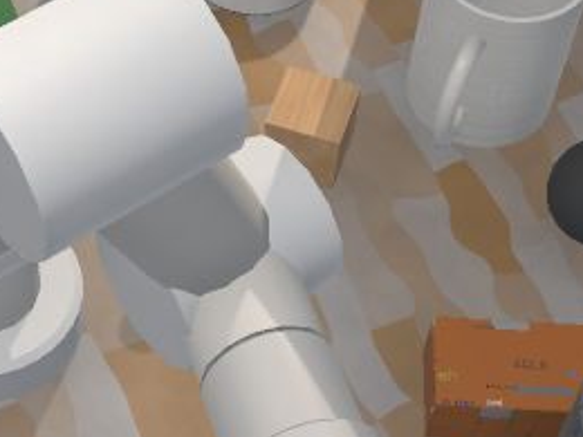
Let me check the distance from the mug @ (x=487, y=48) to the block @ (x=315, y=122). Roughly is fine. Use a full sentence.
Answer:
The segment joining the mug @ (x=487, y=48) and the block @ (x=315, y=122) has a length of 10 cm.
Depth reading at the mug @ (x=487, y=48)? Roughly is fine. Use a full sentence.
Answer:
The mug @ (x=487, y=48) sits 89 cm from the camera.
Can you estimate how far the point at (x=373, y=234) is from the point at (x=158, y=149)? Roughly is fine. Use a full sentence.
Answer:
As the crow flies, the point at (x=158, y=149) to the point at (x=373, y=234) is 37 cm.
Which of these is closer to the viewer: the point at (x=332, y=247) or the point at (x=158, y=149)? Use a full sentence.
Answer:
Of the point at (x=332, y=247) and the point at (x=158, y=149), nearest the camera position is the point at (x=158, y=149).
